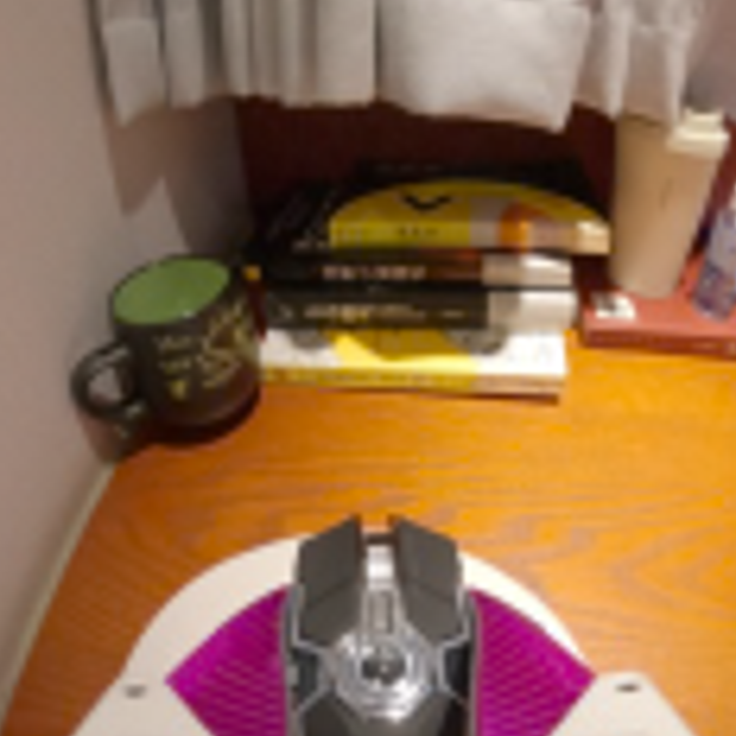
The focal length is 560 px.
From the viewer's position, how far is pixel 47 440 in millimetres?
281

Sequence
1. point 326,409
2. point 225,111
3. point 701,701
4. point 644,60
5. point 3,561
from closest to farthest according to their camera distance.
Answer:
point 701,701
point 3,561
point 644,60
point 326,409
point 225,111

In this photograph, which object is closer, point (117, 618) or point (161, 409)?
point (117, 618)

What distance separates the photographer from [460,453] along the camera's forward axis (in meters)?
0.34

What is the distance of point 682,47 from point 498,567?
0.32 metres

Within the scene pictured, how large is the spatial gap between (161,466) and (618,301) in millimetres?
366

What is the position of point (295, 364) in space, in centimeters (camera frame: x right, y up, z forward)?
(-5.1, 0.2, 38.9)

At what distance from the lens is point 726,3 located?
26.5cm

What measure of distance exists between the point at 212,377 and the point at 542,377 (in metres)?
0.21

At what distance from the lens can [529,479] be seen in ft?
1.05

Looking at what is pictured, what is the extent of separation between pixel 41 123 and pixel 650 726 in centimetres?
34.5

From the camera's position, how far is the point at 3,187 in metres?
0.22

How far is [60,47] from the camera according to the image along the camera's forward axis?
238 mm

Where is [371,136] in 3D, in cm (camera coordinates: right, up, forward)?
(0.3, 21.7, 49.0)

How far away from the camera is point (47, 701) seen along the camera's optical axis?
0.22m

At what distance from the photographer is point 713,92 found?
340mm

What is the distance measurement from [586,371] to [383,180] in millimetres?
231

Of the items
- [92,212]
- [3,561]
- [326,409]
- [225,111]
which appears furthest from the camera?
[225,111]

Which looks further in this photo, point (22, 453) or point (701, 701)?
point (22, 453)

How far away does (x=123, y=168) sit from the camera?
330 millimetres

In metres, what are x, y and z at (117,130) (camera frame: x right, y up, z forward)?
(-0.165, 0.158, 0.316)

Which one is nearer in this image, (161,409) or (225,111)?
(161,409)

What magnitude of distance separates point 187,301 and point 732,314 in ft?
1.39
